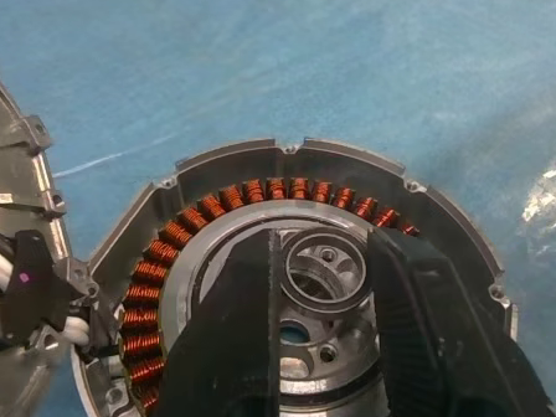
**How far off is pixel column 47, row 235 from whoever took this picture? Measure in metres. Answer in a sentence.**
The camera sees pixel column 47, row 235 at a depth of 0.101 m.

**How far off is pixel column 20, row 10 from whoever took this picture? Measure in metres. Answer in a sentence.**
The camera sees pixel column 20, row 10 at a depth of 0.233 m.

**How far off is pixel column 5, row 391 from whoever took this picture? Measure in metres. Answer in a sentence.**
The camera sees pixel column 5, row 391 at a depth of 0.079 m.

